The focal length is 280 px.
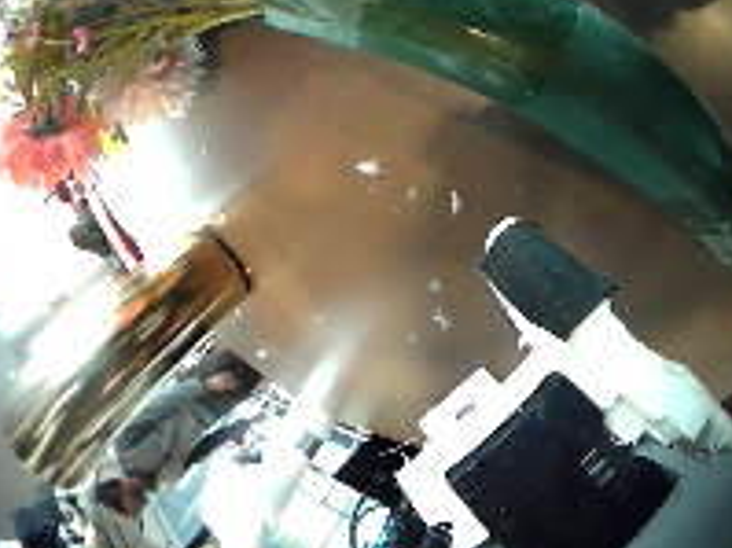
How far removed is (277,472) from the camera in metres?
0.435

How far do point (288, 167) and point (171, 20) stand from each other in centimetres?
10.1

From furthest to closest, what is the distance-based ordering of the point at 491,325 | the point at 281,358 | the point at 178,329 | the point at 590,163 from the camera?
the point at 281,358, the point at 178,329, the point at 491,325, the point at 590,163

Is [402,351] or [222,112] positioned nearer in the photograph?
[222,112]

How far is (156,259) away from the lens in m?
0.221

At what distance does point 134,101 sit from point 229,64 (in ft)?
0.194

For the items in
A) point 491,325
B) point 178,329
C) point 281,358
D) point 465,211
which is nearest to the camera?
point 465,211

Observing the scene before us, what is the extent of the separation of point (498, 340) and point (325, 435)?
1.547ft

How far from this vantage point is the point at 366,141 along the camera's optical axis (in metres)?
0.124

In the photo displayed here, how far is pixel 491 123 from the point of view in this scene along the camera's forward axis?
0.308ft

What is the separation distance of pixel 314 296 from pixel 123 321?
0.162 metres

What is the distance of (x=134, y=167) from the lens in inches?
10.40

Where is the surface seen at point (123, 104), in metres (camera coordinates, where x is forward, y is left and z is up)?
(0.096, 0.127, 0.083)

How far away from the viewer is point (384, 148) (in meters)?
0.122

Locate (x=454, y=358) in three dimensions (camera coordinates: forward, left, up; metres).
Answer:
(0.205, -0.067, -0.065)

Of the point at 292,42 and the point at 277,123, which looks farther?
the point at 277,123

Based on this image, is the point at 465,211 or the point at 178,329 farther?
the point at 178,329

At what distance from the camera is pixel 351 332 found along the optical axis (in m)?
0.247

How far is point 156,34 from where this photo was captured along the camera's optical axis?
69mm

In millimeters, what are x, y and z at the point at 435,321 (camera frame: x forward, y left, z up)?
(186, -47, -33)

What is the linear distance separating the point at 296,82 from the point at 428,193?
0.286ft

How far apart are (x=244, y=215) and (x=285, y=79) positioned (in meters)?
0.120

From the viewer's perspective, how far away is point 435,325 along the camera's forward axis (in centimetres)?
18.9
